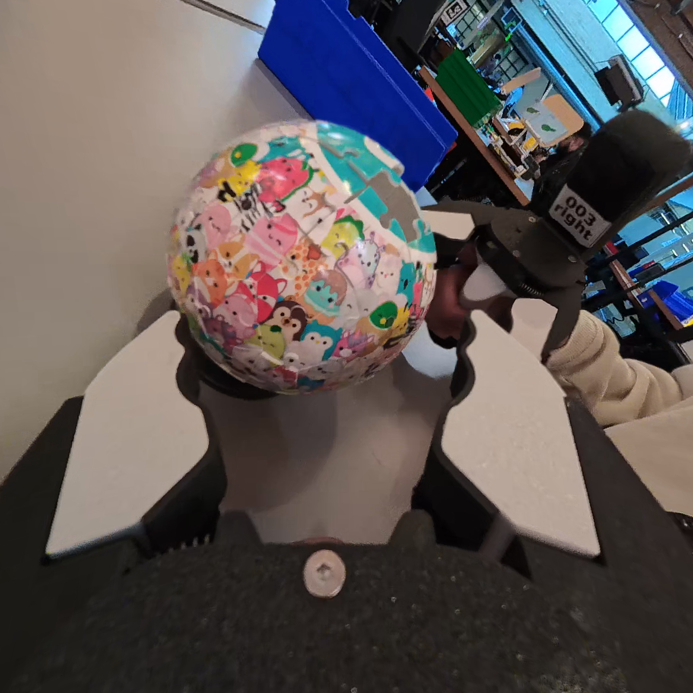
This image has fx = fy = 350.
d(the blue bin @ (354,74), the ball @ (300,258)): 0.433 m.
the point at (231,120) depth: 0.328 m.
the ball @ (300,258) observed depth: 0.117 m.
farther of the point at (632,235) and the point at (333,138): The point at (632,235).
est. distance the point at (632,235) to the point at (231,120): 6.143 m.
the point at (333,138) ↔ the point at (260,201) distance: 0.040 m.
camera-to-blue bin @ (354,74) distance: 0.419 m.
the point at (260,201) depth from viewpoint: 0.116 m.
